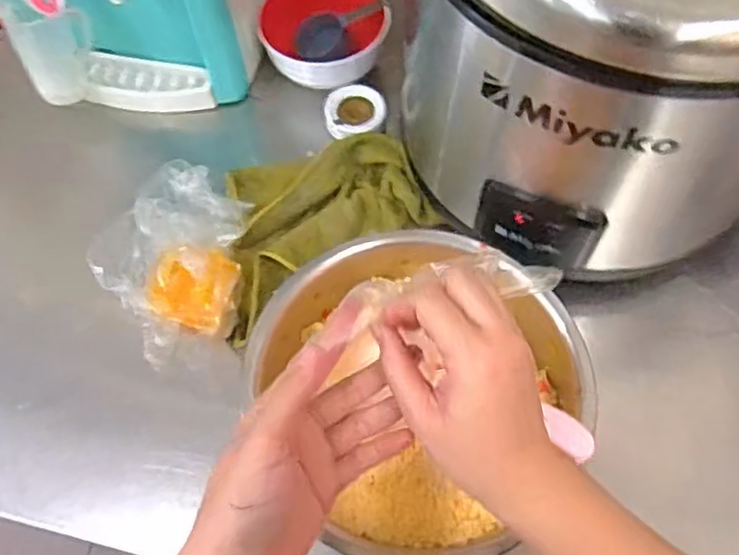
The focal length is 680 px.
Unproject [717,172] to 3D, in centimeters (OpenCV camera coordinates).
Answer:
(30.9, -9.3, 60.3)

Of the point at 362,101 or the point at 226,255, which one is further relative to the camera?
the point at 362,101

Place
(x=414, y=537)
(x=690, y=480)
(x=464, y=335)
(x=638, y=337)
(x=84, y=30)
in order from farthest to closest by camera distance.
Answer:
(x=84, y=30)
(x=638, y=337)
(x=690, y=480)
(x=414, y=537)
(x=464, y=335)

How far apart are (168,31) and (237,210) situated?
22.2cm

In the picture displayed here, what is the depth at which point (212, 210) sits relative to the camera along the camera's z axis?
714 millimetres

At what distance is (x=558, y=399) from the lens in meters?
0.567

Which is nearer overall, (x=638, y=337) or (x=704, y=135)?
(x=704, y=135)

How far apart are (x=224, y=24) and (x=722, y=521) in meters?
0.687

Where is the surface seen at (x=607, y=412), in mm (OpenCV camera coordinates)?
(224, 128, 640)

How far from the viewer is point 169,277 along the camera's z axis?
0.687 metres

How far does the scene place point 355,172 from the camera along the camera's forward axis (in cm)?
76.0

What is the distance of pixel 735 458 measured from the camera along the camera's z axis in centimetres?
61.3

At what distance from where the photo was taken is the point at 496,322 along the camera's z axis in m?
0.366

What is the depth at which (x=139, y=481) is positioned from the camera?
61.7 centimetres

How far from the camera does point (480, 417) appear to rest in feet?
1.159

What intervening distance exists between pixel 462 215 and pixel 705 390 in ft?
0.940

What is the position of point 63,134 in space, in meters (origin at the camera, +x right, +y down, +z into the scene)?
(-0.382, -0.179, 0.849)

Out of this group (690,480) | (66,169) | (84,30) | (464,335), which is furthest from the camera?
(66,169)

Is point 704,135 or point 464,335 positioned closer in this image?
point 464,335

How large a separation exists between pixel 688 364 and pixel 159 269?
0.530m

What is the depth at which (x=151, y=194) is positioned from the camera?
701 millimetres

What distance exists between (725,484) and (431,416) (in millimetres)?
377

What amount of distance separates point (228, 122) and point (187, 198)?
0.184 m
